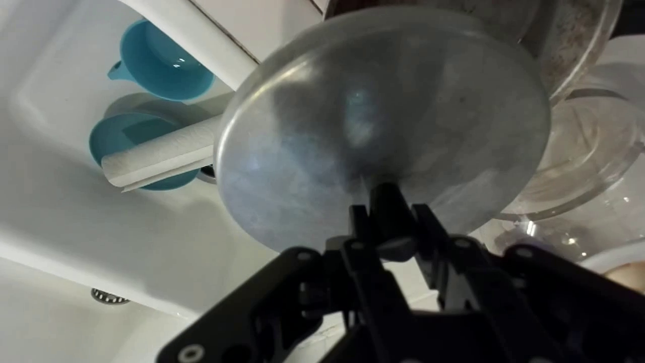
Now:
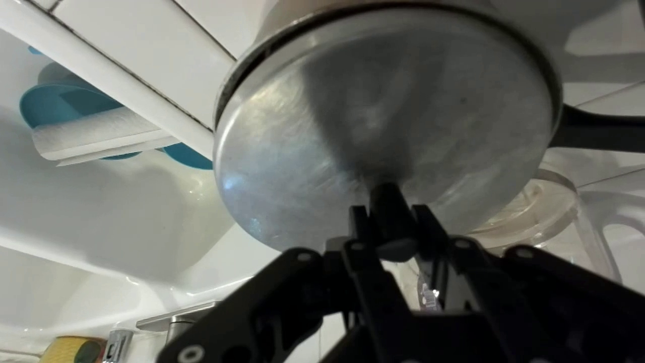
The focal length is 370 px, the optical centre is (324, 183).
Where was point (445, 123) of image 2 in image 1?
moved
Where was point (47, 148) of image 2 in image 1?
[115, 173]
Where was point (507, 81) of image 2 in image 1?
moved
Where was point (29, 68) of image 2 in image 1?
[97, 106]
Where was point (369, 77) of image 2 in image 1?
moved
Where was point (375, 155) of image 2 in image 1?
moved
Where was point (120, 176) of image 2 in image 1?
[170, 211]
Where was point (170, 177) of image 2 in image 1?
[216, 209]
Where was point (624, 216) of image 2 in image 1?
out of view
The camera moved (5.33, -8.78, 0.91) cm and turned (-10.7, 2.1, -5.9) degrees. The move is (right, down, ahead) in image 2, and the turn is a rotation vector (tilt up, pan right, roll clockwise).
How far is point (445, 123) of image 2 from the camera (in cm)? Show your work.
In image 1: it moved, so can't triangulate
Depth by eye ≈ 15.0 cm
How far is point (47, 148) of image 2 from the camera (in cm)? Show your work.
In image 1: (115, 173)
Lens distortion: small
Without the rotation = (115, 173) rotated by (10.7, -2.1, 5.9) degrees = (96, 78)
Disparity in y = 78 − 148 = -70 px
Pixels from centre = 78 − 183 = -105 px
Depth = (focal length × move down − pixels from centre × move ahead) / disparity = (370 × (-8.78) − (-105) × 0.91) / (-70) = (-3248.6 − (-95.55)) / (-70) = -3153.05 / (-70) = 45.0 cm
